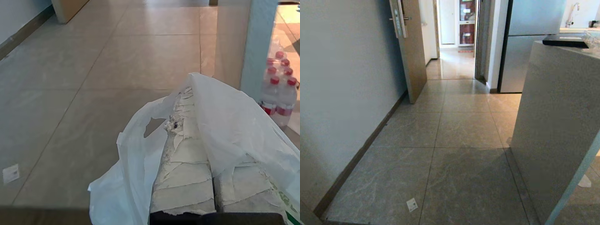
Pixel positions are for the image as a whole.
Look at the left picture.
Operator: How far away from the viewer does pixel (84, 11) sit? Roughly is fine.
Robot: Its depth is about 214 centimeters.
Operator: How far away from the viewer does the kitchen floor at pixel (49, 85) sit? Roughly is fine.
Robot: Its depth is about 136 centimeters.
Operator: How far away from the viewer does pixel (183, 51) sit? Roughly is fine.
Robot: Its depth is about 149 centimeters.
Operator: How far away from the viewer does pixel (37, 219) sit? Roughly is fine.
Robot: Its depth is about 81 centimeters.
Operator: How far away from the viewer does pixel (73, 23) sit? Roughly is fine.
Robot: Its depth is about 196 centimeters.
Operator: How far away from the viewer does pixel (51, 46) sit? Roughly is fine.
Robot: Its depth is about 170 centimeters.
